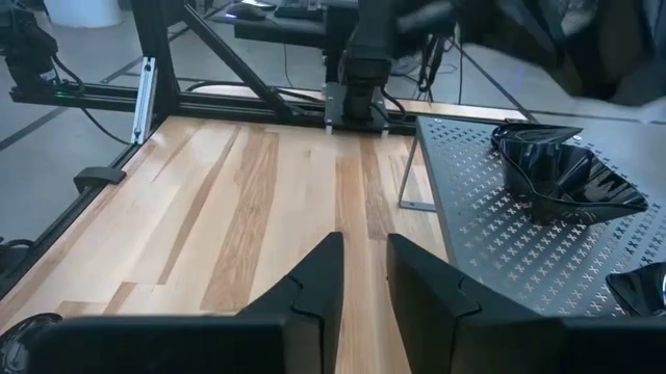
How far should you strafe to line up with the glossy black leaf-shaped mini plate at x=572, y=190? Tell me briefly.

Approximately 199 millimetres right.

Need depth of the glossy black leaf-shaped mini plate at x=572, y=190 from the camera. Answer in a sentence.

The depth is 292 millimetres.

